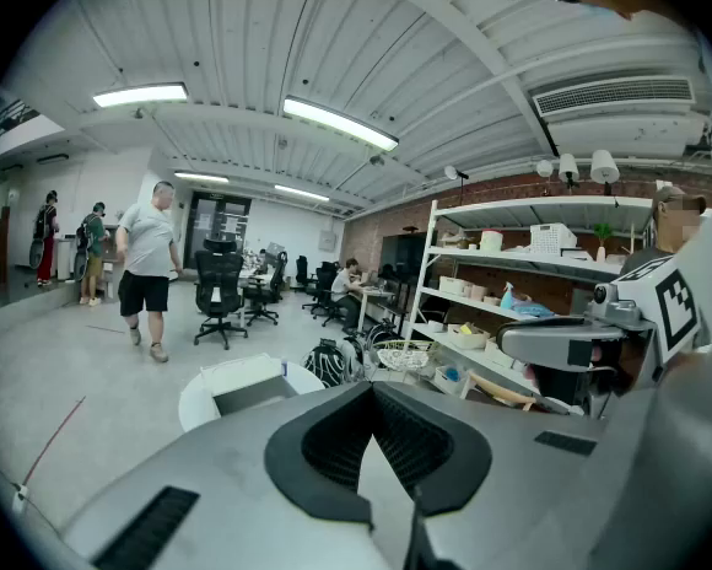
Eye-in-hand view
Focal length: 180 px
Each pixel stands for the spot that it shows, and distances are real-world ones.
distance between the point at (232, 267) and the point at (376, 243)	2.98 m
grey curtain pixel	not in this picture
